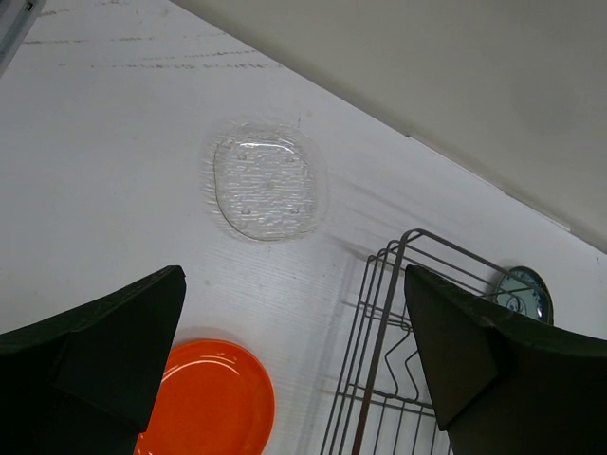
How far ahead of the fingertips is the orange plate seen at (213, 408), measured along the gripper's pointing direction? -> 0.02 metres more.
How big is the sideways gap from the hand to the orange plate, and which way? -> That's 0.09 metres to the left.
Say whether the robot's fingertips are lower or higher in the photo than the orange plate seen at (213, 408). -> In the photo, the robot's fingertips appear higher than the orange plate seen at (213, 408).
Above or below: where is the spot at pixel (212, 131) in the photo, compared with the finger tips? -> The spot at pixel (212, 131) appears above the finger tips in the photo.
